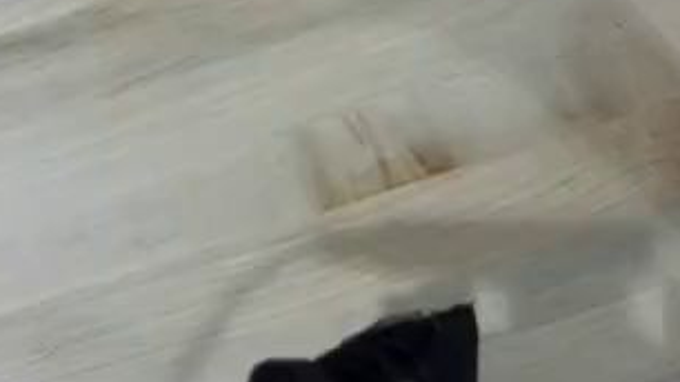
For this image, determine the depth of the surface at 165,212. Tell me briefly.
The surface at 165,212 is at a depth of 43.8 centimetres.
For this image, determine the depth of the surface at 234,372. Tell me briefly.
The surface at 234,372 is at a depth of 42.3 centimetres.
For this image, determine the depth of the surface at 163,216. Tell me briefly.
The surface at 163,216 is at a depth of 43.8 centimetres.
For this image, determine the depth of the surface at 341,1. Tell me briefly.
The surface at 341,1 is at a depth of 44.1 centimetres.
For this image, determine the depth of the surface at 656,347. Tell me briefly.
The surface at 656,347 is at a depth of 39.6 centimetres.
For this image, determine the depth of the surface at 212,323. Tell me briefly.
The surface at 212,323 is at a depth of 42.8 centimetres.
